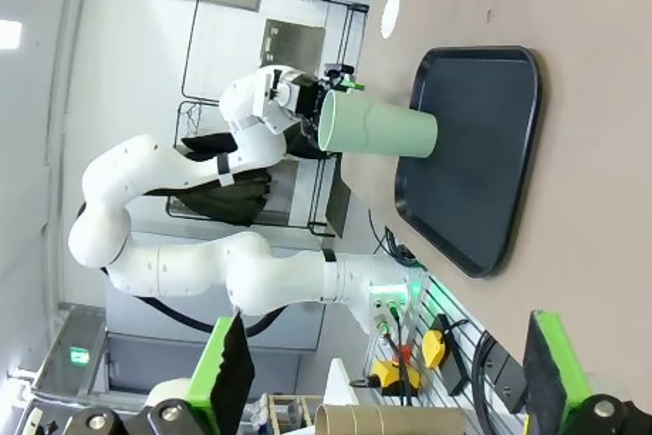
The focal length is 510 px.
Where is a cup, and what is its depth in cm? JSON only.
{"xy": [361, 124], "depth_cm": 68.5}
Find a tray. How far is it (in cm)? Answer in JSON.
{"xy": [459, 195], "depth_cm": 65.4}
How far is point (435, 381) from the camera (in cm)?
95.0
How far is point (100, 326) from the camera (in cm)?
425.0
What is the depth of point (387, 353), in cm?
107.8
